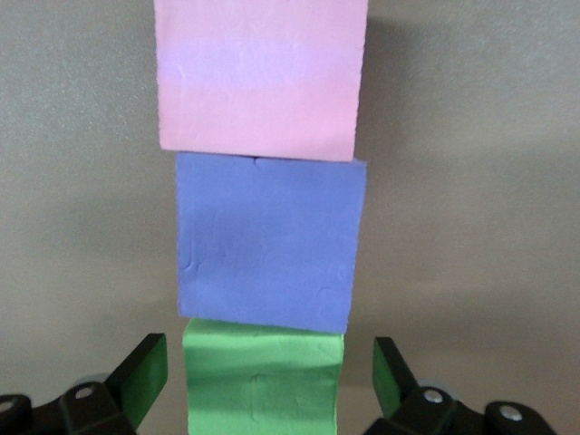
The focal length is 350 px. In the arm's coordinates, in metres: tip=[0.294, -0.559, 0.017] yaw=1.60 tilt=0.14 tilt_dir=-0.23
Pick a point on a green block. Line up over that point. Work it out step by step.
Green block: at (260, 380)
Spot straight below the gripper: (270, 354)
Offset right in the picture: about 0.000 m
Offset up in the picture: about 0.011 m (as if seen from straight overhead; perspective puts the point's pixel below the landing spot)
Picture right, in the arm's axes = (cos(yaw), sin(yaw)) = (cos(1.60), sin(1.60)) = (-0.029, 1.000)
Picture up, in the arm's axes = (-sin(yaw), cos(yaw)) = (-1.000, -0.029)
Move = offset right * picture right + offset up * picture up = 0.000 * (-0.029, 1.000) + 0.011 * (-1.000, -0.029) = (-0.011, 0.000) m
New position = tip + move = (0.294, -0.559) + (-0.011, 0.000) = (0.283, -0.559) m
Distance to move = sqrt((-0.011)^2 + 0.000^2) = 0.011 m
Lined up before the move (within 0.02 m)? 0.011 < 0.02, so yes
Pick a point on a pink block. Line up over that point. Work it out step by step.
Pink block: at (258, 76)
Spot straight below the gripper: (270, 354)
Offset right in the picture: about 0.004 m
Offset up in the picture: about 0.116 m
Picture right, in the arm's axes = (cos(yaw), sin(yaw)) = (cos(1.60), sin(1.60)) = (-0.029, 1.000)
Picture up, in the arm's axes = (-sin(yaw), cos(yaw)) = (-1.000, -0.029)
Move = offset right * picture right + offset up * picture up = 0.004 * (-0.029, 1.000) + 0.116 * (-1.000, -0.029) = (-0.116, 0.001) m
New position = tip + move = (0.294, -0.559) + (-0.116, 0.001) = (0.178, -0.558) m
Distance to move = sqrt((-0.116)^2 + 0.001^2) = 0.116 m
Lined up before the move (within 0.02 m)? 0.116 >= 0.02, so no
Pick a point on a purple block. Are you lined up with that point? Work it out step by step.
Purple block: at (268, 226)
Spot straight below the gripper: (270, 354)
Offset right in the picture: about 0.005 m
Offset up in the picture: about 0.071 m
Picture right, in the arm's axes = (cos(yaw), sin(yaw)) = (cos(1.60), sin(1.60)) = (-0.029, 1.000)
Picture up, in the arm's axes = (-sin(yaw), cos(yaw)) = (-1.000, -0.029)
Move = offset right * picture right + offset up * picture up = 0.005 * (-0.029, 1.000) + 0.071 * (-1.000, -0.029) = (-0.071, 0.003) m
New position = tip + move = (0.294, -0.559) + (-0.071, 0.003) = (0.223, -0.556) m
Distance to move = sqrt((-0.071)^2 + 0.003^2) = 0.071 m
Lined up (within 0.02 m)? 0.071 >= 0.02, so no
